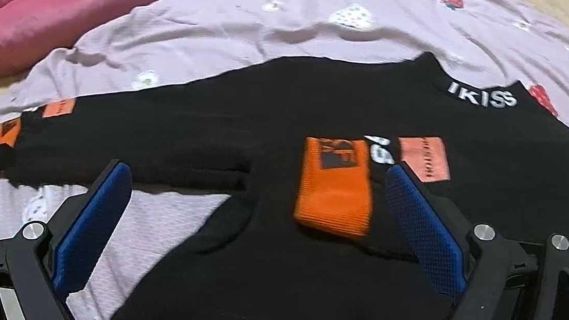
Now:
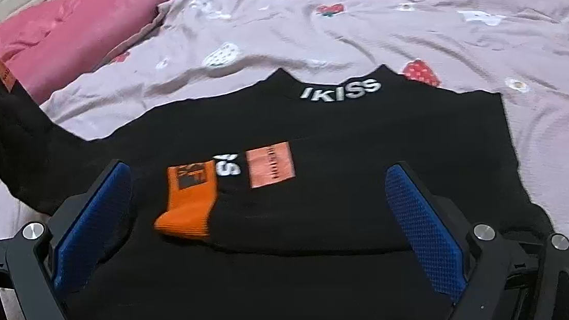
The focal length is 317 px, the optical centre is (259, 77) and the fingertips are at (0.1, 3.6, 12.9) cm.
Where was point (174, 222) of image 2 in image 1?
[324, 213]
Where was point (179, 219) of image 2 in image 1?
[329, 209]
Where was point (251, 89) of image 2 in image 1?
[396, 66]
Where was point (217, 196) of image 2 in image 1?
[370, 187]
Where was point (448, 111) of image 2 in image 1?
[566, 147]
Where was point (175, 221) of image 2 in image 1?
[325, 212]
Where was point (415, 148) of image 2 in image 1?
[542, 177]
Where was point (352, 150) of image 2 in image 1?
[496, 164]
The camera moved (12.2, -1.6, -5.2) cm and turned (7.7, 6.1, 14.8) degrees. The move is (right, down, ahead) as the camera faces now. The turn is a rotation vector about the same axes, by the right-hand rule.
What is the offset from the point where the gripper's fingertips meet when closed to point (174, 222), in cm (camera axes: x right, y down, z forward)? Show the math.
Same point in image 1: (324, 213)
Lens distortion: too large to triangulate
Depth ~ 24.2 cm
Right of the camera ~ -7.2 cm
Down from the camera ~ 12.4 cm
Offset = (right, down, depth) - fingertips = (-7.2, 12.4, 24.2) - (0.1, 3.6, 12.9) = (-7.3, 8.8, 11.3) cm
Between the fingers? no
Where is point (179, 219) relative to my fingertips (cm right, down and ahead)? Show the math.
Same point in image 1: (329, 209)
Lens distortion: too large to triangulate
Depth ~ 24.5 cm
Right of the camera ~ -6.8 cm
Down from the camera ~ 12.2 cm
Offset = (right, down, depth) - fingertips = (-6.8, 12.2, 24.5) - (0.1, 3.6, 12.9) = (-6.9, 8.6, 11.6) cm
Between the fingers? no
